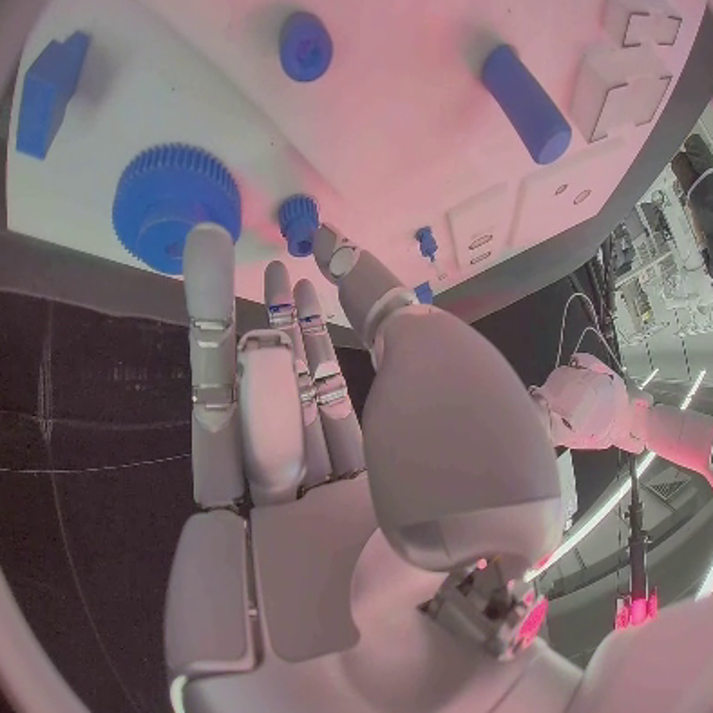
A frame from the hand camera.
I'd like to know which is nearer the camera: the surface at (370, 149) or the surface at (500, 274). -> surface at (370, 149)
